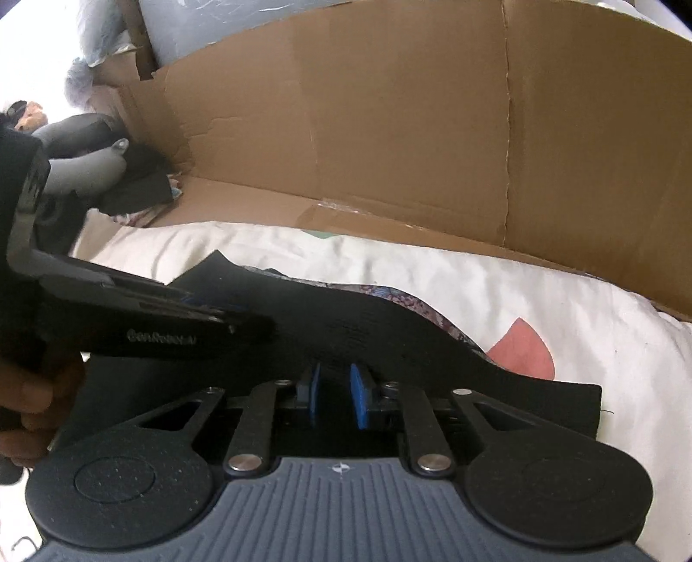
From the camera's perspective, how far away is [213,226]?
1.149ft

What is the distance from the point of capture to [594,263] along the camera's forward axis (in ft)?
0.680

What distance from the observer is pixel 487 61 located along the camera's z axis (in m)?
0.152

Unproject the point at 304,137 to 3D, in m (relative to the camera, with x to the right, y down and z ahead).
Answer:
(-0.043, -0.166, 0.316)

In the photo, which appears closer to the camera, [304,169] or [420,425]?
[420,425]

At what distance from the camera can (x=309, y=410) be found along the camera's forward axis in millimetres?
83

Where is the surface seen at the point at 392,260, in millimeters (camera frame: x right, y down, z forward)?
(38, -26, 262)

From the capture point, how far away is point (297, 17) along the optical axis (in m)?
0.208

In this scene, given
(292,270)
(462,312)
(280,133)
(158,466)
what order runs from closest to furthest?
1. (158,466)
2. (462,312)
3. (292,270)
4. (280,133)

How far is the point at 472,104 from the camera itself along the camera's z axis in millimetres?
186

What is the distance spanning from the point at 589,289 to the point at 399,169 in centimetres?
19.1

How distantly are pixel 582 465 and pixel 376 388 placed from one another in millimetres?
67

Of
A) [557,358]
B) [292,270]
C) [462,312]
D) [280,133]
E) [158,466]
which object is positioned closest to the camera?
[158,466]

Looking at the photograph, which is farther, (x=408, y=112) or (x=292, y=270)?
(x=292, y=270)

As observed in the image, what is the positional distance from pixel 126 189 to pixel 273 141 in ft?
0.974

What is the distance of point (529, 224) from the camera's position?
227 millimetres

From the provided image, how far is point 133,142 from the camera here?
1.596 feet

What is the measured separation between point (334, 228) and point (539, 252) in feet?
0.659

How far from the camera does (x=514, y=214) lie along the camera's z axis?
23.0cm

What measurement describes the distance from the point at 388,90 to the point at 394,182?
0.298 feet

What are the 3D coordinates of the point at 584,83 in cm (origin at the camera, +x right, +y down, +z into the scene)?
(14.0, -12.3, 11.8)

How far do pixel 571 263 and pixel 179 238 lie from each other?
0.405 m
